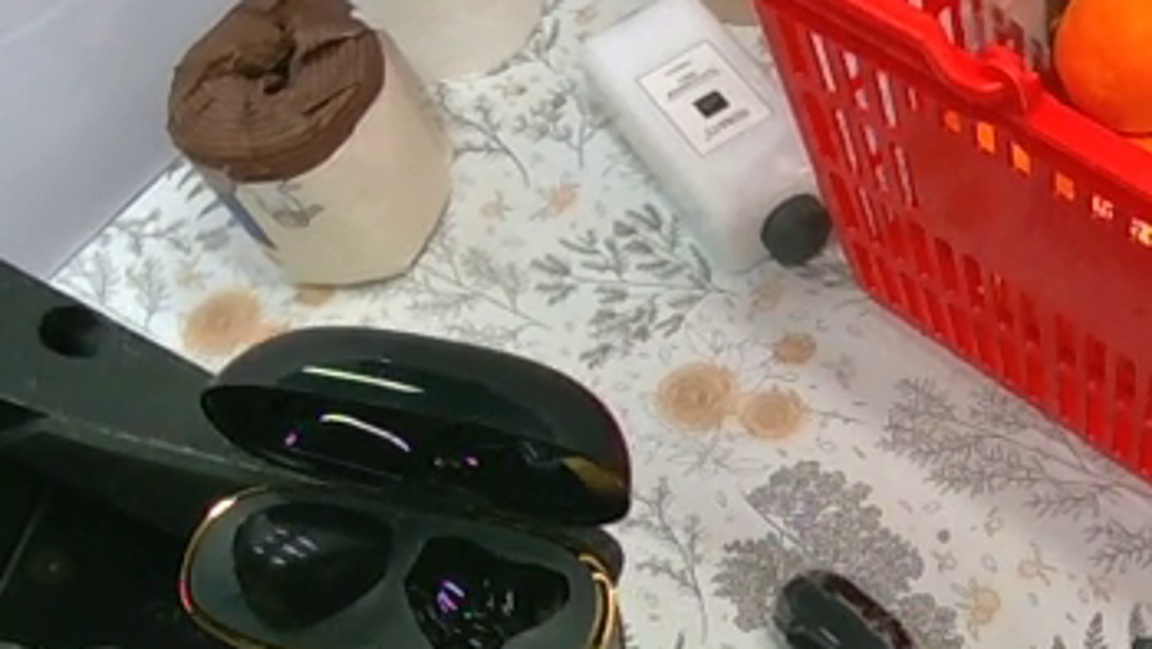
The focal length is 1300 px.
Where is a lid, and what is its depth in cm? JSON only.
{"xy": [429, 420], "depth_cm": 14.9}
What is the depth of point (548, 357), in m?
0.675
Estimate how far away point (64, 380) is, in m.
0.173
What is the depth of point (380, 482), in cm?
16.0
